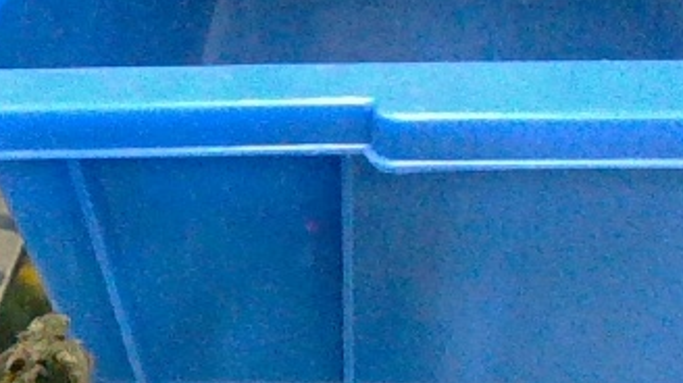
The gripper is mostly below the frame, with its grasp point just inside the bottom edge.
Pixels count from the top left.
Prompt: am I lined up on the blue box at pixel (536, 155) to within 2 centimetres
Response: no

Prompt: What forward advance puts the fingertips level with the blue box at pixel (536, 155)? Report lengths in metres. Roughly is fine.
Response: about 0.08 metres

